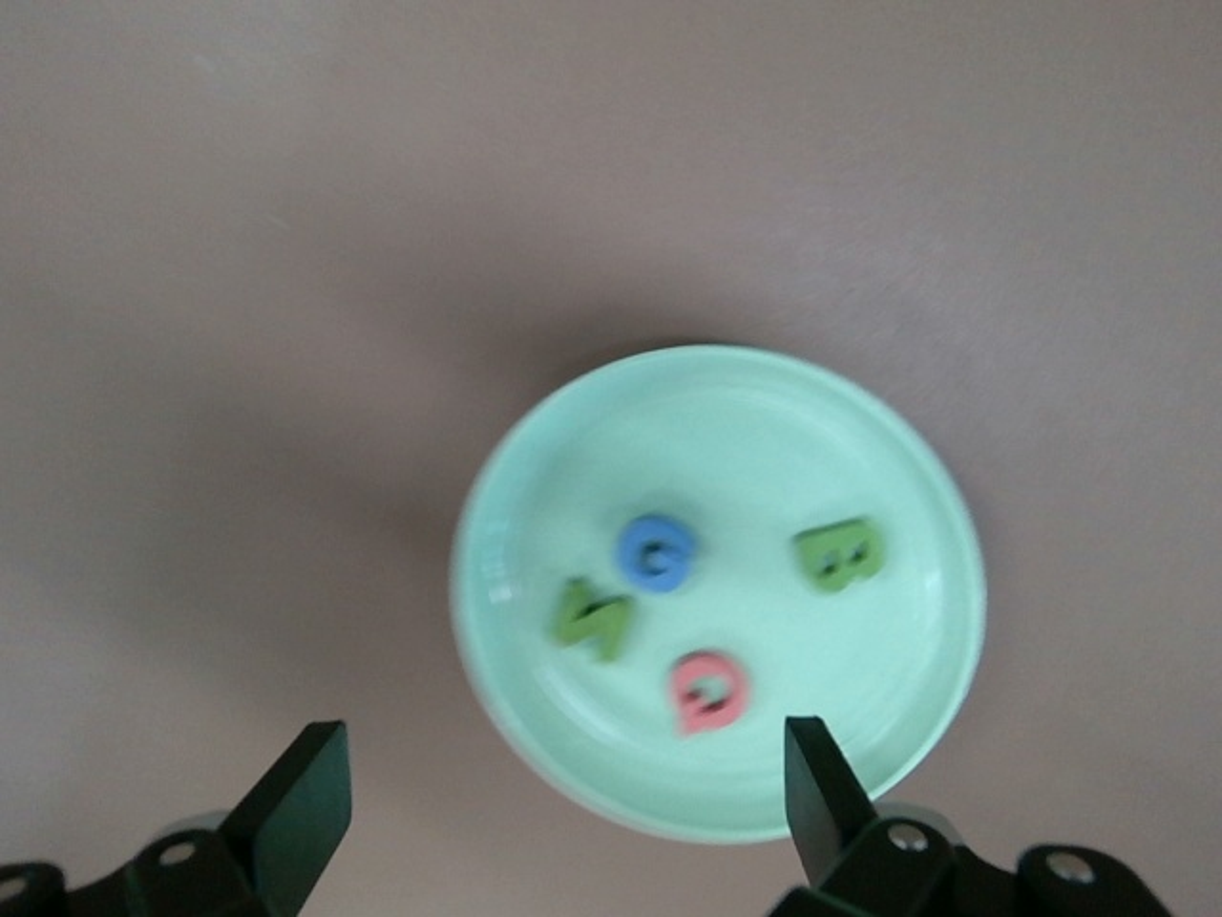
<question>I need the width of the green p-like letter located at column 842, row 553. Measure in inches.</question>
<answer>Around 0.9 inches</answer>
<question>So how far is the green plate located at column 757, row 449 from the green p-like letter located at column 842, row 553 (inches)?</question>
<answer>Around 2.0 inches</answer>
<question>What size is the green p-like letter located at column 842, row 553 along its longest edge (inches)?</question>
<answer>Around 1.3 inches</answer>
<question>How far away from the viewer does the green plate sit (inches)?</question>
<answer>Around 11.4 inches</answer>
